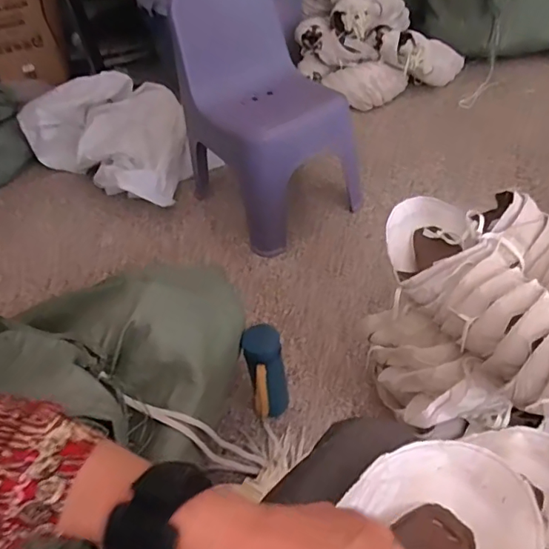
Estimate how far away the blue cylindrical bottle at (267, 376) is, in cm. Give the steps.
Endpoints: (257, 324), (273, 417)
Real span ~ 16.7 cm
Apparent span = sqrt((273 - 257)**2 + (417 - 324)**2) = 94 px
Focal length ~ 500 px
Depth = focal length * real span / apparent span = 500 * 16.7 / 94 = 88.8 cm
